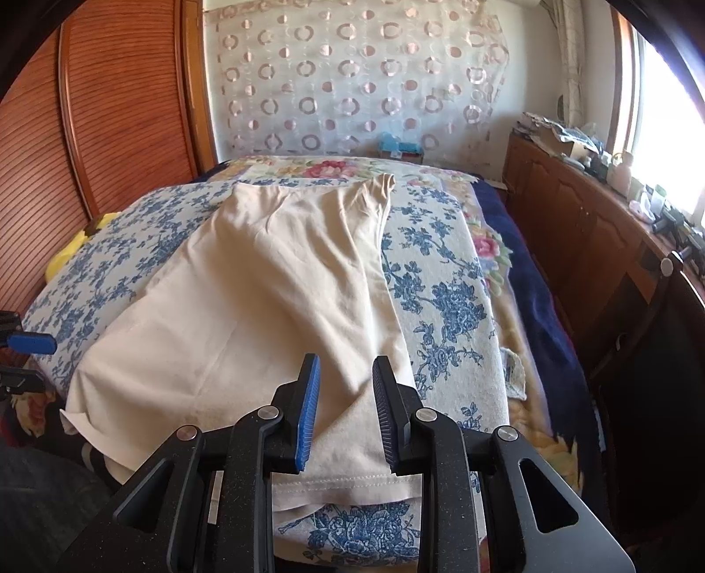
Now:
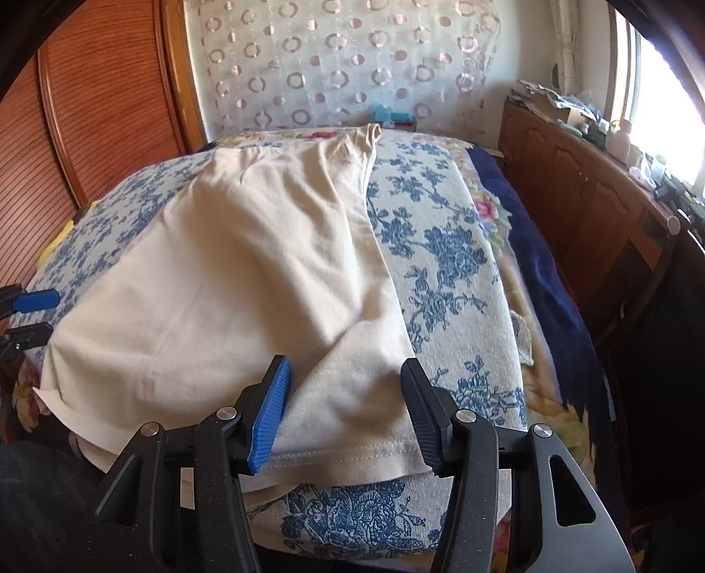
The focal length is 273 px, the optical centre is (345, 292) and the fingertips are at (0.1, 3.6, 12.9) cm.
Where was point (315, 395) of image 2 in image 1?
[344, 434]
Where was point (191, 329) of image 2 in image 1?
[228, 373]
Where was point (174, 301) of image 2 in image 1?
[209, 345]
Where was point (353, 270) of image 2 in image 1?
[371, 327]
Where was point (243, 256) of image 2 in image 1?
[273, 309]
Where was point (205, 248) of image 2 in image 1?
[234, 294]
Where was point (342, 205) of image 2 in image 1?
[361, 262]
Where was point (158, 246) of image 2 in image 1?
[186, 285]
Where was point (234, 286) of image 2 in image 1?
[266, 336]
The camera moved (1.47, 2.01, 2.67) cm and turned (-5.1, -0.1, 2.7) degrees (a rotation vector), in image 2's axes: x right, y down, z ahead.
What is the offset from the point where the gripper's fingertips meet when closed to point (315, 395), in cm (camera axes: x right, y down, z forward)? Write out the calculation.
Same point in image 1: (344, 434)
Lens distortion: too large to triangulate
Depth ≈ 10.4 cm
Right of the camera ≈ -1.2 cm
Down from the camera ≈ 4.2 cm
Offset = (right, down, depth) − fingertips = (-1.2, 4.2, 10.4) − (0.1, 3.6, 12.9) = (-1.3, 0.6, -2.5) cm
Is that point where the fingertips would close? maybe
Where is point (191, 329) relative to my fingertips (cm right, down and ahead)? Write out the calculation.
Same point in image 1: (228, 373)
Lens distortion: too large to triangulate
Depth ≈ 13.4 cm
Right of the camera ≈ -8.6 cm
Down from the camera ≈ 2.1 cm
Offset = (right, down, depth) − fingertips = (-8.6, 2.1, 13.4) − (0.1, 3.6, 12.9) = (-8.7, -1.5, 0.5) cm
Is that point where the fingertips would close? no
